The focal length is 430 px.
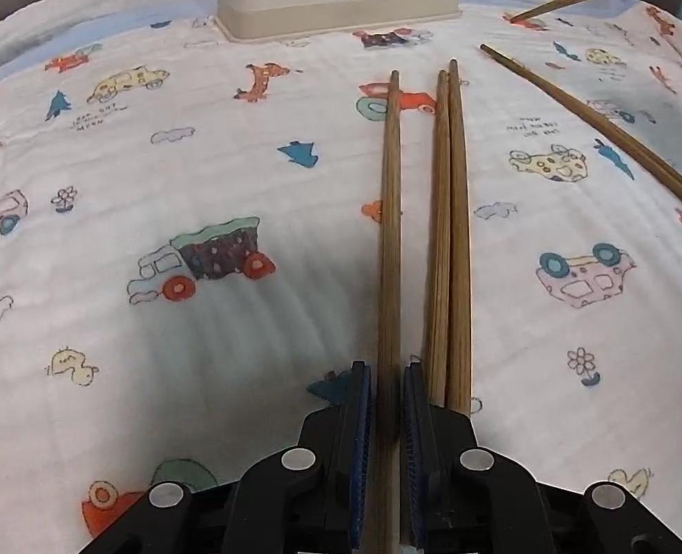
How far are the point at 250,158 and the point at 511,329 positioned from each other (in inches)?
4.99

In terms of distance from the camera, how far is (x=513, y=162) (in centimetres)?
19.3

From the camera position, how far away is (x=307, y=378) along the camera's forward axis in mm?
128

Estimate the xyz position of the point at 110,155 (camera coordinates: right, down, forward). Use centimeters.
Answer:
(-10.8, -5.5, 17.4)

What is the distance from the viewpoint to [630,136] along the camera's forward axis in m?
0.219

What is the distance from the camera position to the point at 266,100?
0.202 meters

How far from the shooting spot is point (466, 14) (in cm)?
30.2

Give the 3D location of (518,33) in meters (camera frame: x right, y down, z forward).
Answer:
(0.144, -0.205, 0.296)

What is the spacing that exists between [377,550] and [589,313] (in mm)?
118

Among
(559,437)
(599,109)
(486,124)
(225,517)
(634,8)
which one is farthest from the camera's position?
(634,8)

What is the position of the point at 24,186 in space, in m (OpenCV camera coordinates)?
(-0.153, -0.041, 0.161)

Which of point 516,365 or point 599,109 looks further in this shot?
point 599,109

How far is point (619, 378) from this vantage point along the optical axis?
0.439 feet

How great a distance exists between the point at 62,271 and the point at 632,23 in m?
0.634

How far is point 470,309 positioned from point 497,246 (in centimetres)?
3.4

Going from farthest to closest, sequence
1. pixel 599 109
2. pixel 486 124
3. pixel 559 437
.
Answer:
1. pixel 599 109
2. pixel 486 124
3. pixel 559 437

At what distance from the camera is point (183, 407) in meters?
0.119

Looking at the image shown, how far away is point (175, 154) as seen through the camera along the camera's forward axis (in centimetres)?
17.6

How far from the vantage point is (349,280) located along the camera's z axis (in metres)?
0.149

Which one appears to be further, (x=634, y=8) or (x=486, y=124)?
(x=634, y=8)

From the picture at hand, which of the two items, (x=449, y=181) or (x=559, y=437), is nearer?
(x=559, y=437)

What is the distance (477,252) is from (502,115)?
104 mm

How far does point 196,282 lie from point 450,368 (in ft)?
0.294
